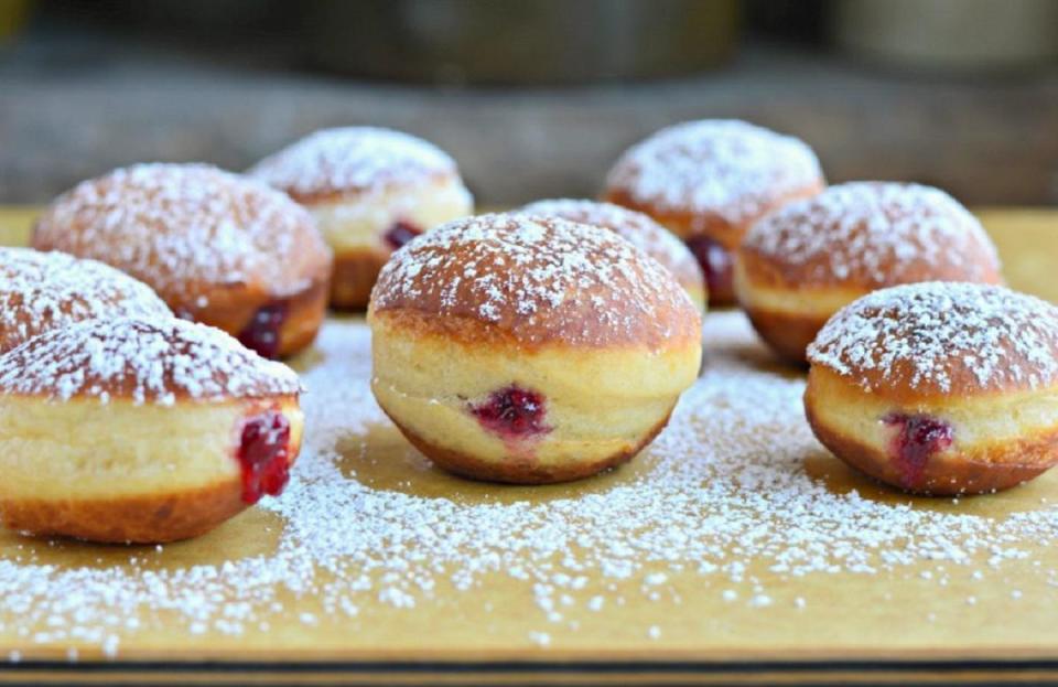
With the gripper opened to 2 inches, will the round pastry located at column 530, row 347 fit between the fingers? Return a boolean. False
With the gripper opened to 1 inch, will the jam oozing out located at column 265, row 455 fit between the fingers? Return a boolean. True
